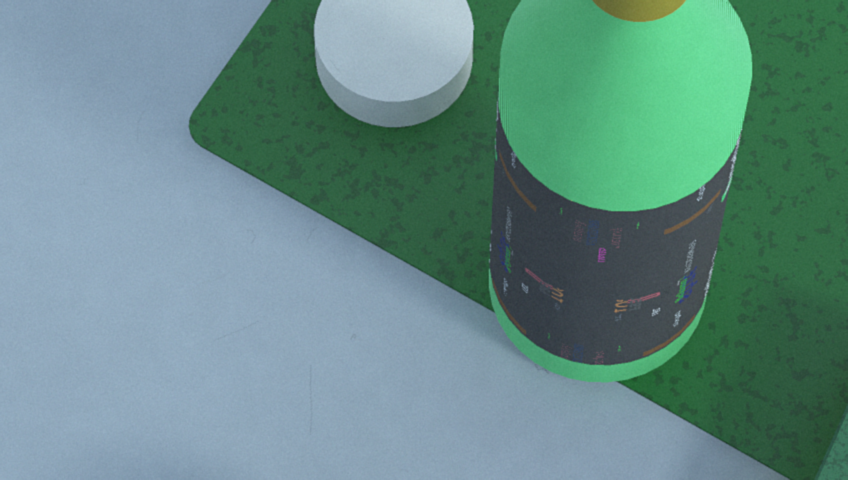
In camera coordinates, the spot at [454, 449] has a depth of one hundred four centimetres.
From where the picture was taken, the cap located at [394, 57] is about one hundred seven centimetres away.
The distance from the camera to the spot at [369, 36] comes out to one hundred eight centimetres.
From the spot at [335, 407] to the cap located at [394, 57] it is eleven centimetres.
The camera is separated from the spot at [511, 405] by one hundred five centimetres.
